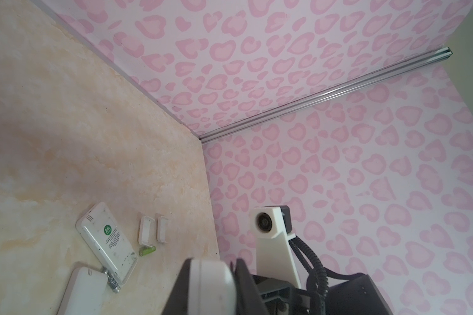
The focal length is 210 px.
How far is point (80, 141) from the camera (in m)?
0.356
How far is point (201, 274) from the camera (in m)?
0.074
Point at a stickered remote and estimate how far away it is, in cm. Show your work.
Location: (108, 246)
Edge pixels: (87, 210), (128, 277)
Apparent span = sqrt((128 - 87)**2 + (277 - 210)**2) = 79 px
Actual span ~ 13.4 cm
Depth = focal length * actual span / apparent span = 210 * 13.4 / 79 = 35.6 cm
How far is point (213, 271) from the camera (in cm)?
7.6
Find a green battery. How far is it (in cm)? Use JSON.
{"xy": [147, 250], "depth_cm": 42.4}
